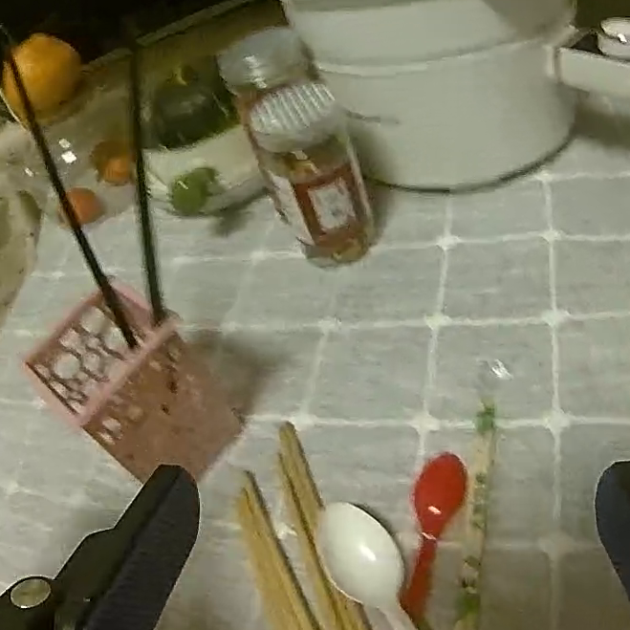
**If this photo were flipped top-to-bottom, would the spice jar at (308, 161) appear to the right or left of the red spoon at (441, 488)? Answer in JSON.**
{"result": "left"}

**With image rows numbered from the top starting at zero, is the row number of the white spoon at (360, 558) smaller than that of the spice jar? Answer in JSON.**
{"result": "no"}

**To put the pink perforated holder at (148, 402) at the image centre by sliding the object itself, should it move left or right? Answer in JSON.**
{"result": "right"}

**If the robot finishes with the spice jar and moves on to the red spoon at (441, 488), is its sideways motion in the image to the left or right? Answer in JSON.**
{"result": "right"}

